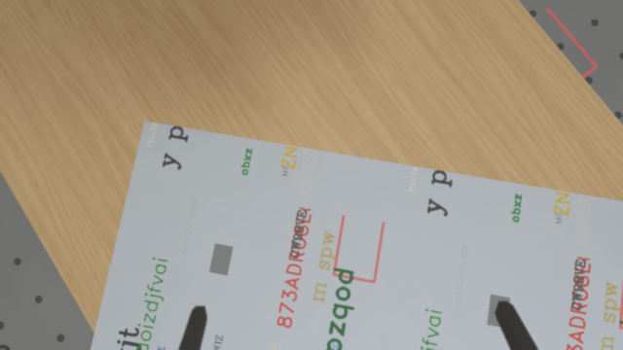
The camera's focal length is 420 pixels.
Is the point at x=205, y=81 located at the right of the gripper, in this picture? (yes/no)

no

How far forward, along the gripper's axis, is the point at x=465, y=149 from the tips of the jaws?

~12.7 cm

Forward distance along the tool axis, fingertips to the point at x=360, y=72?

~15.8 cm

left shift needed to align gripper with the point at x=465, y=149? (yes/no)

no

How big is the sideways gap from the hand to the point at x=360, y=72, and which way?

right: 1.9 cm

